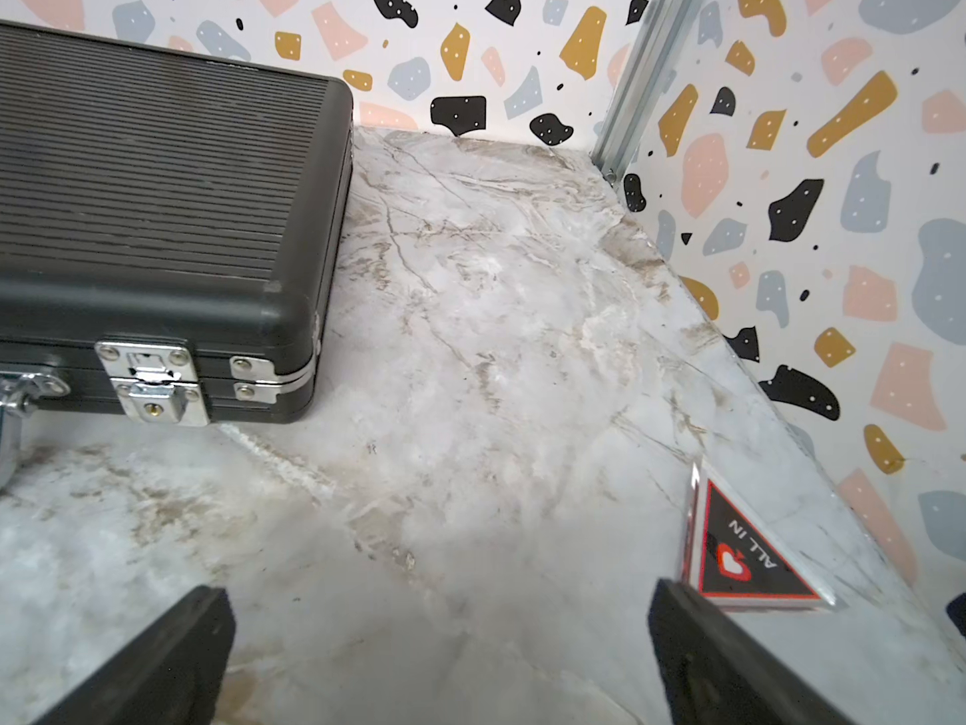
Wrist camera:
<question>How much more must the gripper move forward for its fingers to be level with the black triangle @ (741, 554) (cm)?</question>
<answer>7.0 cm</answer>
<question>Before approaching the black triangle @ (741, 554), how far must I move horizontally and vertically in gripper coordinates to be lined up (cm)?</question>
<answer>right by 12.3 cm; down by 6.6 cm</answer>
